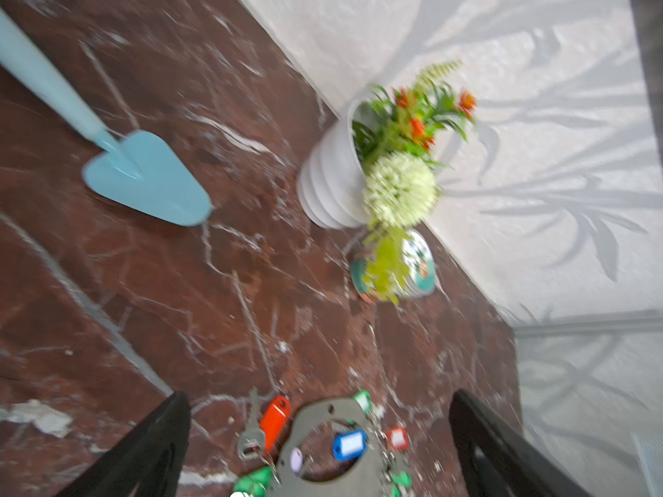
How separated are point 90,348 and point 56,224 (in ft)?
0.285

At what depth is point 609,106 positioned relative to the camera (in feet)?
1.378

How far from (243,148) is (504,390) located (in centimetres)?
77.2

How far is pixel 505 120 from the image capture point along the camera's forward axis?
0.467m

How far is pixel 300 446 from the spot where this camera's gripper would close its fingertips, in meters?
0.238

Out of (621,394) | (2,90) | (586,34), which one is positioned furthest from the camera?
(621,394)

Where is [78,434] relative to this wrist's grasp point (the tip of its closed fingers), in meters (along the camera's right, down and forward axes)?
(-0.161, 0.063, 0.082)

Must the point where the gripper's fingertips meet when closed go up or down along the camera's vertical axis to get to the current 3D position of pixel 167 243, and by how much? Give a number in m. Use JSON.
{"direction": "up", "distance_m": 0.055}

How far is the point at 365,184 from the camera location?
0.905 ft

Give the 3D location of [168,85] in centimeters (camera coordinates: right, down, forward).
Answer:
(-16.8, -15.7, 28.0)

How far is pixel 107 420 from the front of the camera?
0.188 m

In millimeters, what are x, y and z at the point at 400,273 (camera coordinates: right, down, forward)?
(69, 23, 283)

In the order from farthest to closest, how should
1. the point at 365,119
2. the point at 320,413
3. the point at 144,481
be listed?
the point at 365,119 > the point at 320,413 > the point at 144,481

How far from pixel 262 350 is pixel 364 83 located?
42.0cm

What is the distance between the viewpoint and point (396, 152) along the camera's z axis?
0.803 ft

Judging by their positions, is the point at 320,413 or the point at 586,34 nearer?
the point at 320,413

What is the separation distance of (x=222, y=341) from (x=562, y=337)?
3.120 ft

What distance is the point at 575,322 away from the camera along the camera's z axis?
2.607 ft

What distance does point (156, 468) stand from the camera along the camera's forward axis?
0.078 m

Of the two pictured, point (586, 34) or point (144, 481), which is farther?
point (586, 34)

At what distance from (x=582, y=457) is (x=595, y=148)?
652mm

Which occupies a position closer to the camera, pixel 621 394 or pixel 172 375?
pixel 172 375

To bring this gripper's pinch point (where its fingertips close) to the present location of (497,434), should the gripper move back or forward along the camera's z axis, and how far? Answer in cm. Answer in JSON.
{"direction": "back", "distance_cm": 2.0}

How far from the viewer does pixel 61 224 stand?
0.641 feet

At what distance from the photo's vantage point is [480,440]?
7.9 cm

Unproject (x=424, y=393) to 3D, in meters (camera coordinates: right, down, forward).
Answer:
(0.150, 0.219, 0.460)

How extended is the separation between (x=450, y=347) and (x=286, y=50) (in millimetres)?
583
